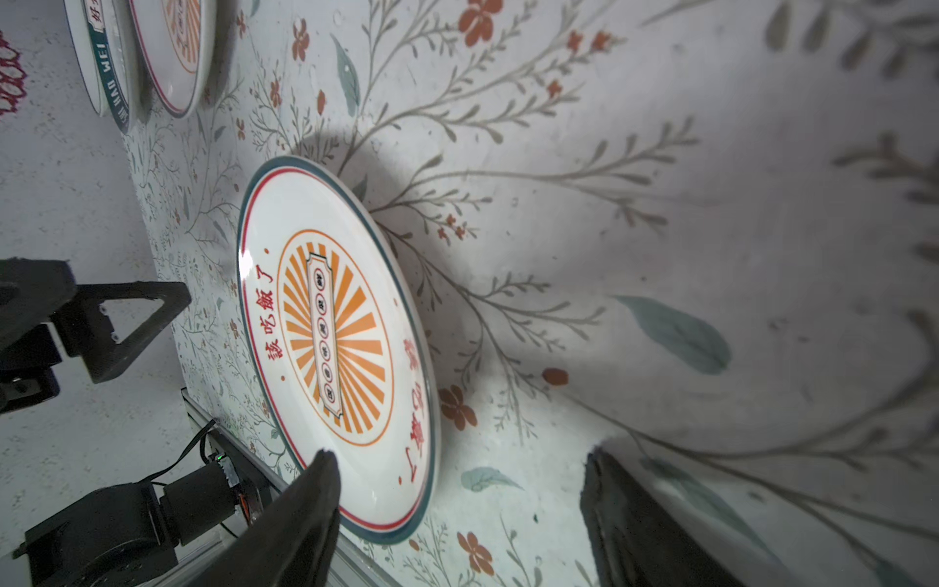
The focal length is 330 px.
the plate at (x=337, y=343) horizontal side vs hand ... left
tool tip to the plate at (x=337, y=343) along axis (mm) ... 79
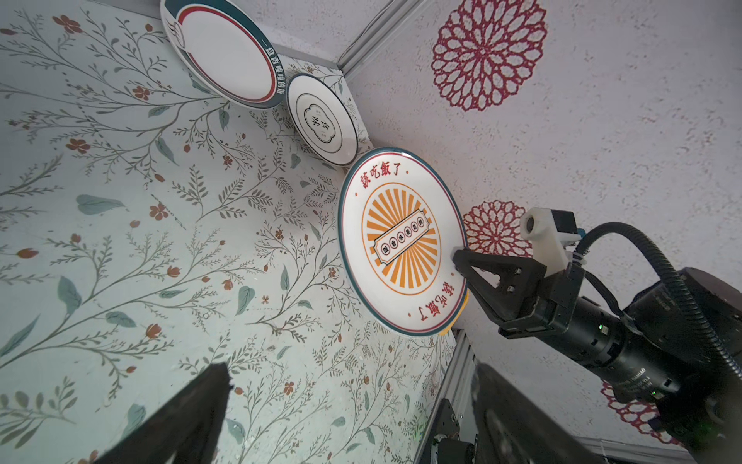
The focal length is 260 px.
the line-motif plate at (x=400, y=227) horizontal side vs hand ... right
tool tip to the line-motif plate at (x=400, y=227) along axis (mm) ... 182
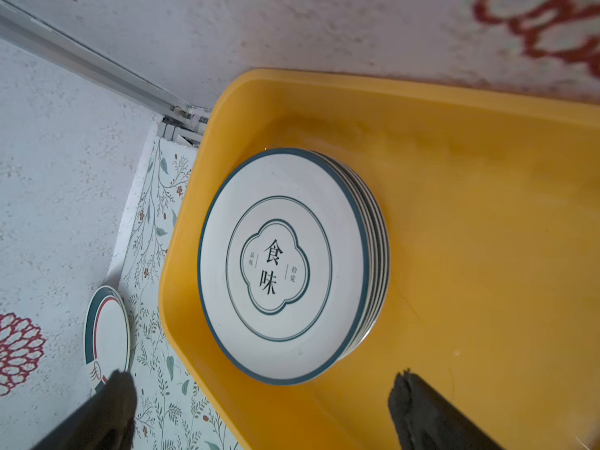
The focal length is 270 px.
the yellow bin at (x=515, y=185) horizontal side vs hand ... right
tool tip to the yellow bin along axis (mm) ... 98
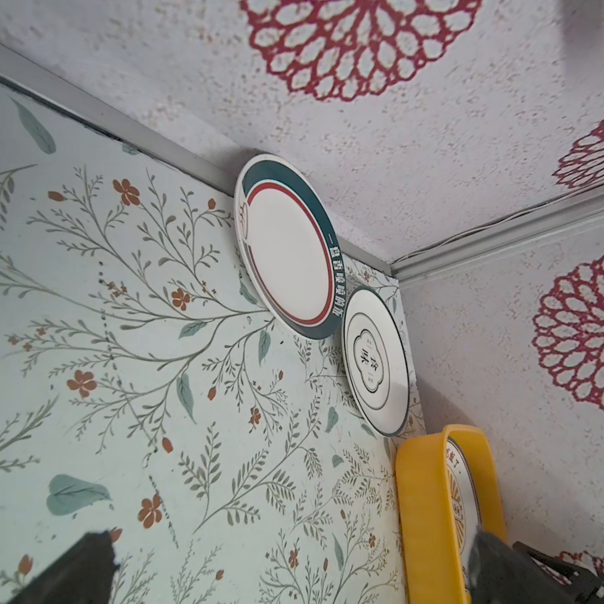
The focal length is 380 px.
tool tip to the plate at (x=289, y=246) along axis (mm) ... 334
